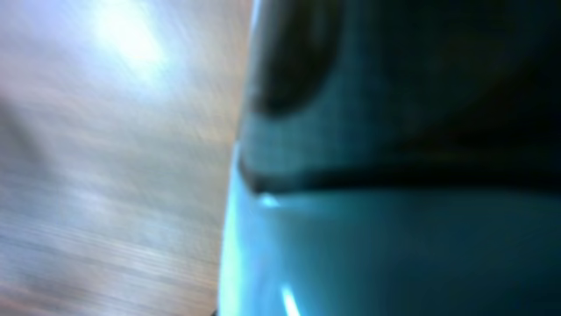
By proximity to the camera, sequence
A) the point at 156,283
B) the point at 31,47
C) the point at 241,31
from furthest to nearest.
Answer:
the point at 156,283
the point at 31,47
the point at 241,31

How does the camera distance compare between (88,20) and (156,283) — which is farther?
(156,283)

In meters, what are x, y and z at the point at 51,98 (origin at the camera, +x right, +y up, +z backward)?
(-0.213, 0.055, -0.264)

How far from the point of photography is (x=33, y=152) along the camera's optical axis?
28.1 centimetres

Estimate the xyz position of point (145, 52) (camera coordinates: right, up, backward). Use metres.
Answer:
(-0.115, 0.090, -0.244)

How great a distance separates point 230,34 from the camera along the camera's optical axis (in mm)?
233

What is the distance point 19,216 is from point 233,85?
0.906ft

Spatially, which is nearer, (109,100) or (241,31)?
(241,31)

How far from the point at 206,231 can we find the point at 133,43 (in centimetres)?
18.3

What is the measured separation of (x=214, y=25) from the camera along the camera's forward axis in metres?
0.233

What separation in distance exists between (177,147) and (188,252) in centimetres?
10.9

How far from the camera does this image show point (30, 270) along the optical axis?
32.0 cm

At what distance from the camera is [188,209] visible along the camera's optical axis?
0.278 m

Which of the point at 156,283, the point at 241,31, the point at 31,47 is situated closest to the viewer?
the point at 241,31

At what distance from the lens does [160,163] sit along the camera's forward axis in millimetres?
269

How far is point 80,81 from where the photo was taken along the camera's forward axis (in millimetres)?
257

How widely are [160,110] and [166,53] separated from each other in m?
0.049

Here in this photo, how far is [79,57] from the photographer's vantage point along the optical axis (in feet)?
0.826

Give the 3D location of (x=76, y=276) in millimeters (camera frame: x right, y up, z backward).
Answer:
(-225, -134, -315)

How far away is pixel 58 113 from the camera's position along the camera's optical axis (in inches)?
10.53

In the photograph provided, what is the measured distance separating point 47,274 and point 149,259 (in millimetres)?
130

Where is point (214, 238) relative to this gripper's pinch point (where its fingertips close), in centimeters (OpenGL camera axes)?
(-6.3, -4.6, -18.8)

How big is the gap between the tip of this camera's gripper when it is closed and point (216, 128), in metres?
0.179

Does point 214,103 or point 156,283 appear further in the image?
point 156,283

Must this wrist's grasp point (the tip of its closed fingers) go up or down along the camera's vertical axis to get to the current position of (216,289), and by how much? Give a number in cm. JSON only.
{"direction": "down", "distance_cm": 10.4}

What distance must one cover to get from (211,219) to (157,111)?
11.3 cm
